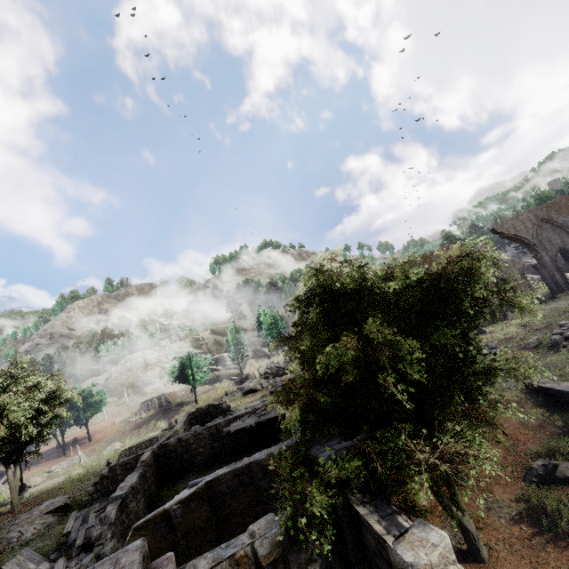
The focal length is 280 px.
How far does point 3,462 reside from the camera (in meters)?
21.3

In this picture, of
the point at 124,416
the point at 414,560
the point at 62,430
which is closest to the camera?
the point at 414,560

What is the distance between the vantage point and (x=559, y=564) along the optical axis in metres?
7.85

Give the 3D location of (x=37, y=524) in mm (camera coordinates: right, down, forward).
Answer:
(-15338, 14951, 17688)

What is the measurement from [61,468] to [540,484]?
47565mm

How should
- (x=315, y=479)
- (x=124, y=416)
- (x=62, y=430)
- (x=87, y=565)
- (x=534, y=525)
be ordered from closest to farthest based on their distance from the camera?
(x=315, y=479)
(x=534, y=525)
(x=87, y=565)
(x=62, y=430)
(x=124, y=416)

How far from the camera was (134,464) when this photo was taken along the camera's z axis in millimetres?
19219

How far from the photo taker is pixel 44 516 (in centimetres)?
1822

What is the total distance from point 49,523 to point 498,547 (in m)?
24.2

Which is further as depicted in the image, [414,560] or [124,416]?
[124,416]

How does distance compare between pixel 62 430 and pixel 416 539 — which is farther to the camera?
pixel 62 430

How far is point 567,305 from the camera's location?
26109 millimetres

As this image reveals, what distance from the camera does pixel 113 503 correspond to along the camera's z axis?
13922 mm

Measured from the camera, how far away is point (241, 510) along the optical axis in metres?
10.9

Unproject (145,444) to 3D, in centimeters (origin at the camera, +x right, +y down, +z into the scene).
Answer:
(-1339, 1544, 2738)

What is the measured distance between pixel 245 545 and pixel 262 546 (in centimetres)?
33

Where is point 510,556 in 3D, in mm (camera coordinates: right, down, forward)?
(6723, 8097, 8453)

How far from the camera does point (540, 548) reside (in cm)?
841

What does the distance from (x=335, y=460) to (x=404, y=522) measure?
1576 millimetres

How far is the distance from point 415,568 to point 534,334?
1039 inches

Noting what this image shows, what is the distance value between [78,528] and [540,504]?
22409mm

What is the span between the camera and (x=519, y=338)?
23.7 metres

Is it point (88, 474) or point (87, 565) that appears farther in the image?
point (88, 474)
